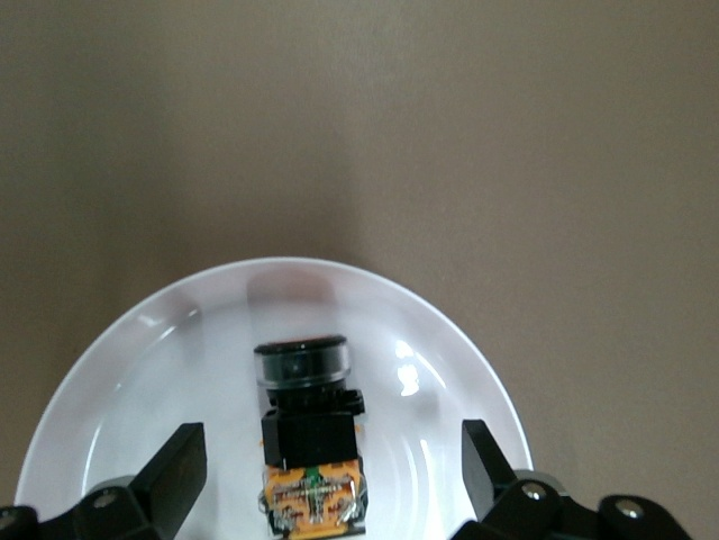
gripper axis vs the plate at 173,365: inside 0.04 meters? No
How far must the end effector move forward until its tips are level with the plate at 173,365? Approx. 0.008 meters.
